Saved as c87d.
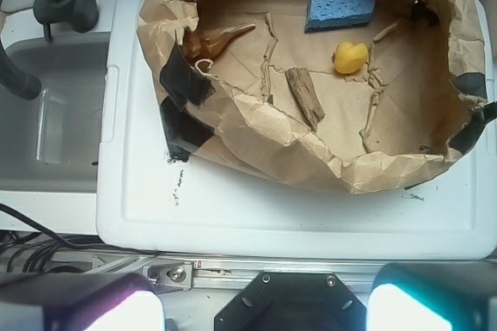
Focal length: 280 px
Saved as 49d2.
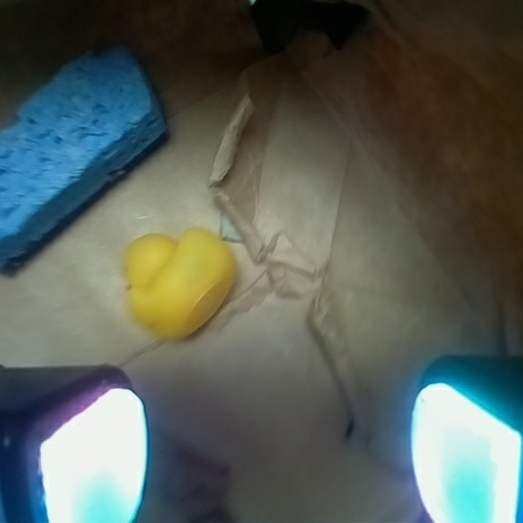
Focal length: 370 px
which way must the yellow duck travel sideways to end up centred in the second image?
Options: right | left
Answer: right
